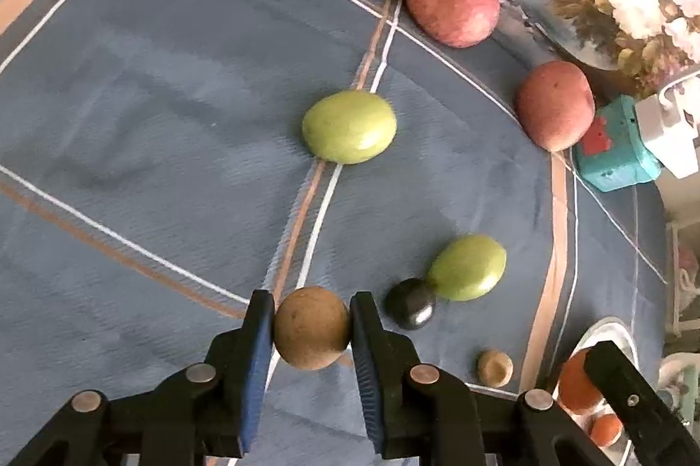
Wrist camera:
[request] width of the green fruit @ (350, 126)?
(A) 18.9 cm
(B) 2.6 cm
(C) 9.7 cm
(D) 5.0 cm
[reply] D
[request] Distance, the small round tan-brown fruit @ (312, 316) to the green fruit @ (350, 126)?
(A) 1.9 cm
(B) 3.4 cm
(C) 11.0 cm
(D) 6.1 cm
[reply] C
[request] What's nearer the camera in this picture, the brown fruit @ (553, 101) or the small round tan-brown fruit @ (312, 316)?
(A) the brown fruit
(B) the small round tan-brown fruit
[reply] B
